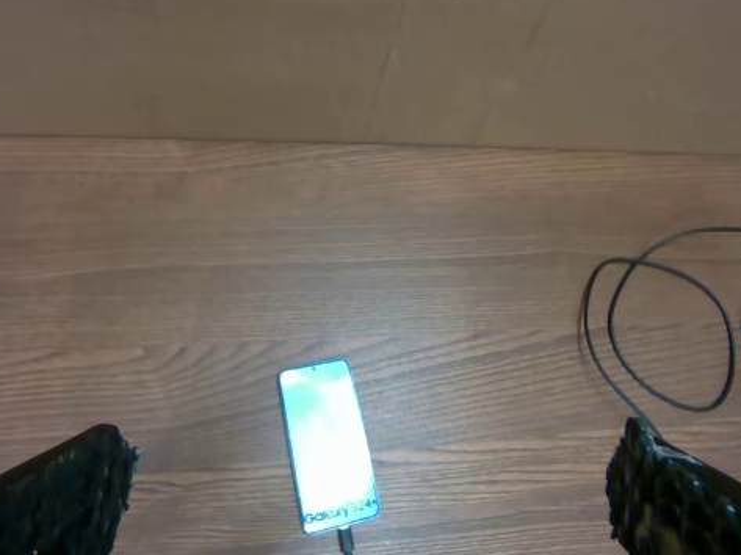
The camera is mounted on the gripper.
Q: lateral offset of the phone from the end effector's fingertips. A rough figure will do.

left by 2 in

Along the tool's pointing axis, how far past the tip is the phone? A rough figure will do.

12 in

